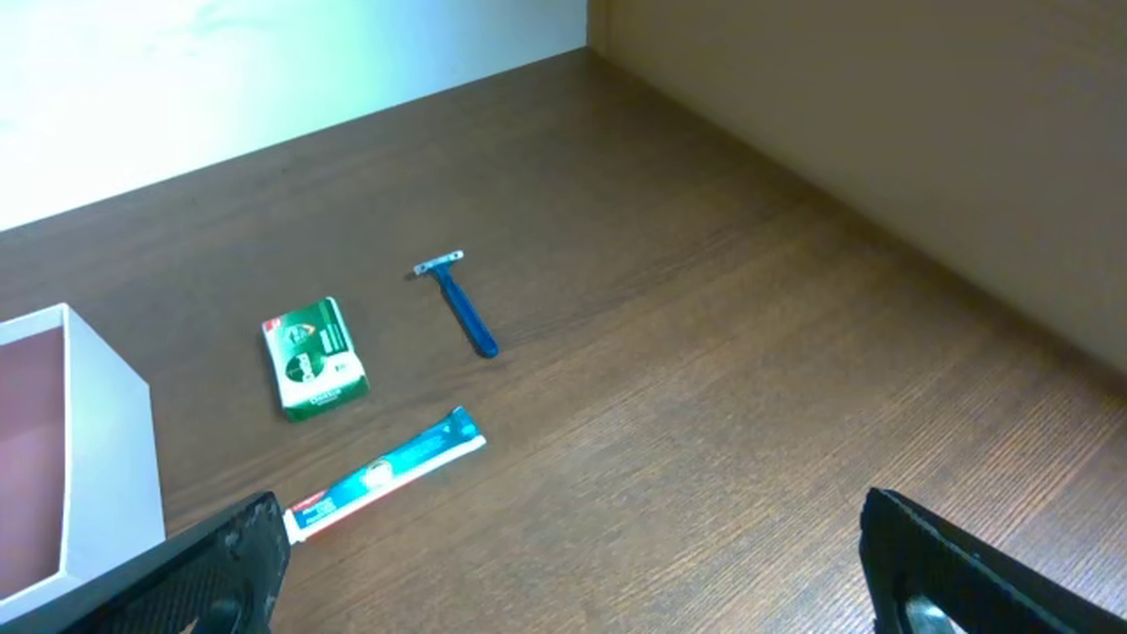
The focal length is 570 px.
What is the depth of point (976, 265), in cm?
48.4
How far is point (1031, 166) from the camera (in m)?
0.43
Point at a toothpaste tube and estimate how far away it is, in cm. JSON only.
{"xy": [451, 439], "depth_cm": 38.4}
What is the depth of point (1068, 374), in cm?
42.1
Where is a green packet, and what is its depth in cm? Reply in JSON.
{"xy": [319, 370], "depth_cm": 40.2}
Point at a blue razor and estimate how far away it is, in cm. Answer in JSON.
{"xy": [435, 265], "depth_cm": 49.8}
